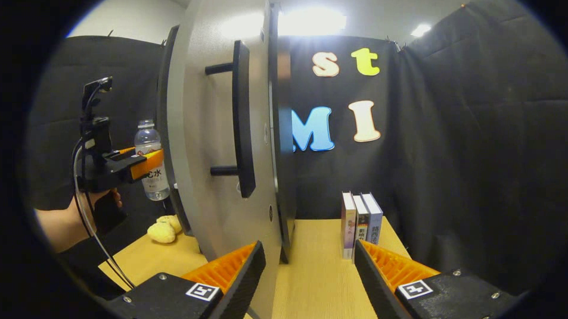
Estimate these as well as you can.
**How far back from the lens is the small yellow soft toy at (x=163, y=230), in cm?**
Approximately 55.9 centimetres.

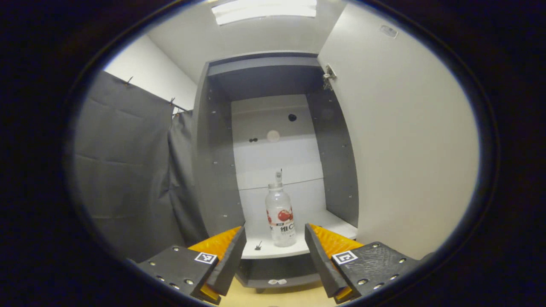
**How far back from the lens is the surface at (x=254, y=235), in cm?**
Approximately 17.2 centimetres.

